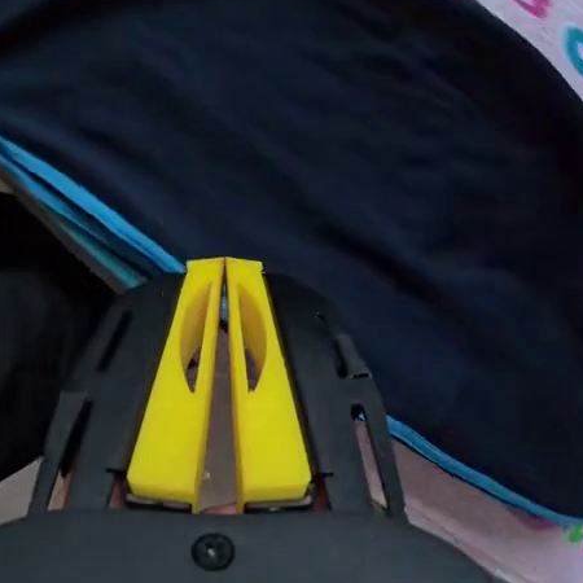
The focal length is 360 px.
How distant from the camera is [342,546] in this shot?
49 millimetres

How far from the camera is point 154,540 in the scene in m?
0.04

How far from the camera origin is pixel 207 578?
0.140ft

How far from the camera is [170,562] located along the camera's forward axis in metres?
0.04

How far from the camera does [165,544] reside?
45 mm

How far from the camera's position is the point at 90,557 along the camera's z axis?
1.58 inches
